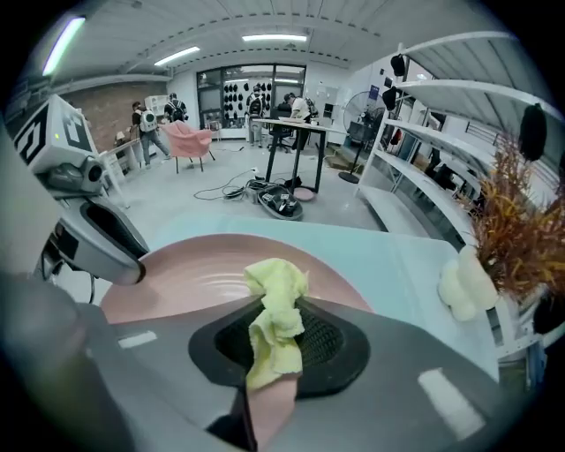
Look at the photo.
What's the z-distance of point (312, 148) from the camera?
346 cm
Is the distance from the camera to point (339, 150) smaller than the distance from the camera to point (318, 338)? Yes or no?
no
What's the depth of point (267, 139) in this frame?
339 cm
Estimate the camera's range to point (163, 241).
15 cm
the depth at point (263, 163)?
221 cm
